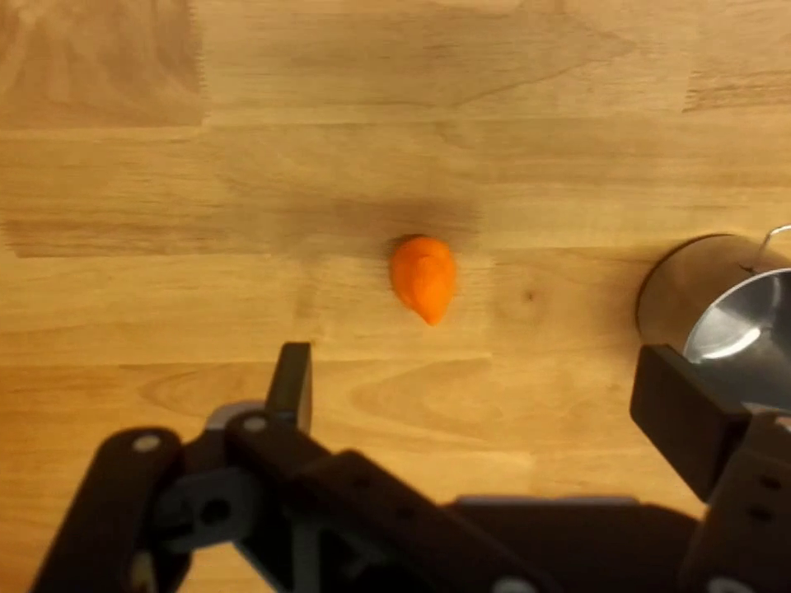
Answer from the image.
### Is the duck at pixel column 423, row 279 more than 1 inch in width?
yes

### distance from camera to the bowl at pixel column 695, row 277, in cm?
approximately 33.5 centimetres

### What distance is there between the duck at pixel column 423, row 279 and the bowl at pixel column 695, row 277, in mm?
approximately 150 millimetres

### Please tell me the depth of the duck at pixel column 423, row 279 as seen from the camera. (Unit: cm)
approximately 33.8 centimetres

